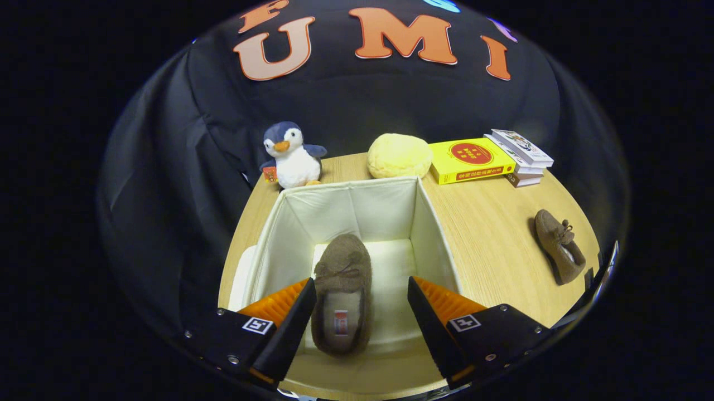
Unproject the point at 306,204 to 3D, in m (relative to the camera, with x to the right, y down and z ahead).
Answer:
(-0.083, -0.005, 0.264)

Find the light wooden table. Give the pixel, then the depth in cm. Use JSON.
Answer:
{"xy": [491, 234], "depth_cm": 32.8}

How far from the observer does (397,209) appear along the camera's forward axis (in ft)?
0.903

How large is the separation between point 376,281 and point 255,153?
31.60 inches

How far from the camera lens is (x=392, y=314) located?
0.239 m

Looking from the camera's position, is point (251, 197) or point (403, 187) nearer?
point (403, 187)

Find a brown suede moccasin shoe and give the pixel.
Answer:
(341, 289)

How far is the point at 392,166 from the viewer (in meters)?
0.403

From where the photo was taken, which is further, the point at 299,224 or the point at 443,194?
the point at 443,194

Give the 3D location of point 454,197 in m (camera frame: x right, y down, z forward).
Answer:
(0.235, -0.030, 0.425)

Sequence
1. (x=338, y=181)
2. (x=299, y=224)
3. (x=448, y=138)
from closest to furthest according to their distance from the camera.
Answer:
(x=299, y=224) → (x=338, y=181) → (x=448, y=138)

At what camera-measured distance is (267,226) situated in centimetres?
19.9

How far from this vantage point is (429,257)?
21.4 cm

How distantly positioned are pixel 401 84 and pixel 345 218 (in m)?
0.572

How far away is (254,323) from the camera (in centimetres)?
6.2

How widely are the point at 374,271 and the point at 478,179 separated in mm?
428

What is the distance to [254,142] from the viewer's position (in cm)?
67.9

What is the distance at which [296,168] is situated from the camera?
432mm

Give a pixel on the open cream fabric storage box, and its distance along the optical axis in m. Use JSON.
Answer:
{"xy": [429, 223], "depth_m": 0.200}

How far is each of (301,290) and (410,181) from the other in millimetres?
192
